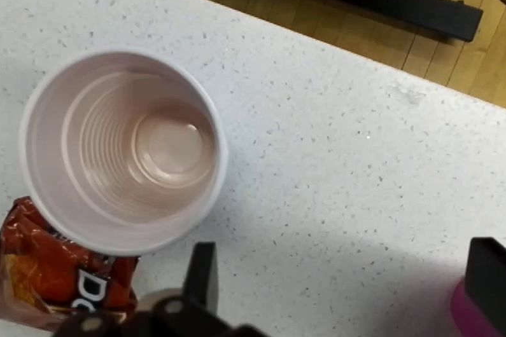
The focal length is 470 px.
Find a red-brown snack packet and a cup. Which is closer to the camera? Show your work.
Red-brown snack packet: at (54, 280), depth: about 27.8 cm
Cup: at (125, 148), depth: about 30.9 cm
Compare the depths: 27.8 < 30.9
Answer: red-brown snack packet
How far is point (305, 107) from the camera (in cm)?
33.3
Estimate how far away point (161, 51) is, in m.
0.33
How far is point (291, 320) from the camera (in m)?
0.36
